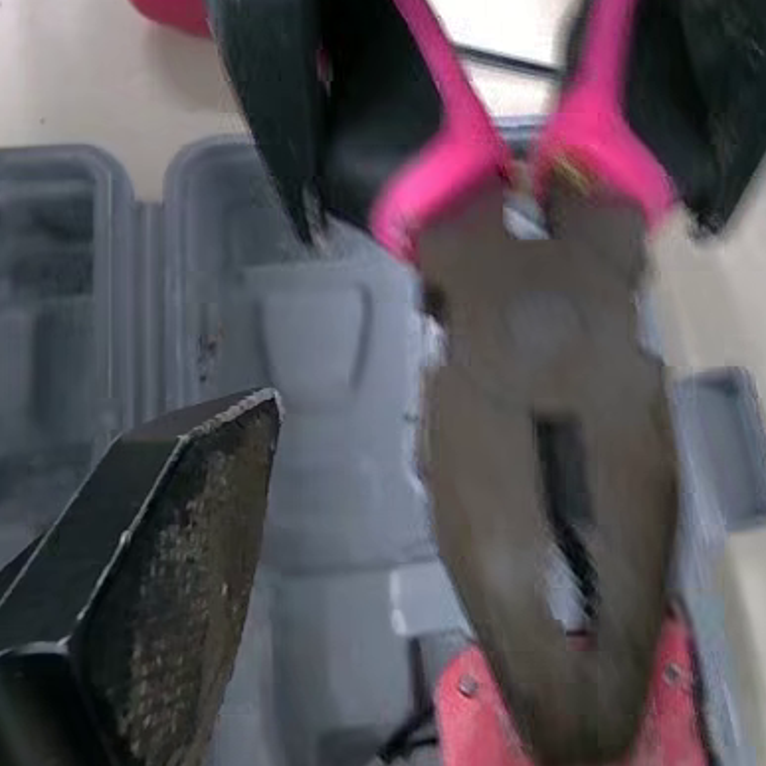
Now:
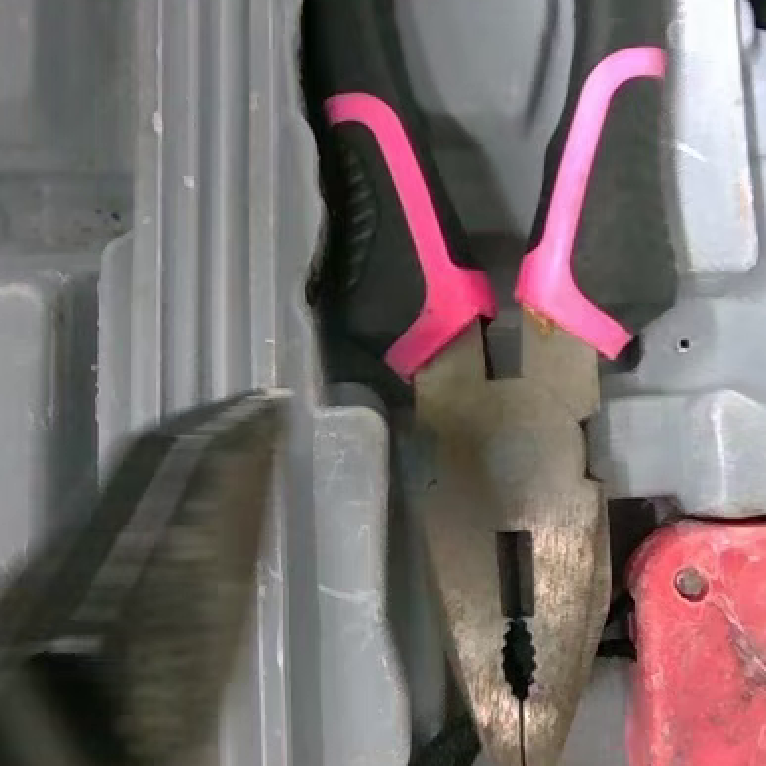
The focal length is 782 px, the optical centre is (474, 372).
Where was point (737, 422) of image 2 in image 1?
hidden
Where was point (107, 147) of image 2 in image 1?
[77, 430]
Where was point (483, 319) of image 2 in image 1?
moved
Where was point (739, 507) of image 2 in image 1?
hidden
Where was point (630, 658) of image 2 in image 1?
[445, 749]
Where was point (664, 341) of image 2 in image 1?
hidden
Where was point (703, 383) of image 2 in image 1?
hidden
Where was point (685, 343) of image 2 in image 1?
hidden
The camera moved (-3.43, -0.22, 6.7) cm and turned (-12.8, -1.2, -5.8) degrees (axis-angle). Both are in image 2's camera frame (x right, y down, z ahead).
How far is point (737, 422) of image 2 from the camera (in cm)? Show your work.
In image 1: hidden, so can't triangulate
Depth ≈ 12.4 cm
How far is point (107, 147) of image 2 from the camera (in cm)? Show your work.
In image 1: (77, 430)
Lens distortion: small
Without the rotation = (77, 430) rotated by (12.8, 1.2, 5.8) degrees = (97, 215)
Disparity in y = 215 - 147 = 68 px
Pixels from centre = 215 - 372 = -157 px
Depth = (focal length × move down - pixels from centre × move ahead) / disparity = (782 × (-0.22) - (-157) × 6.7) / 68 = (-172.04 - (-1051.9)) / 68 = 879.86 / 68 = 12.9 cm
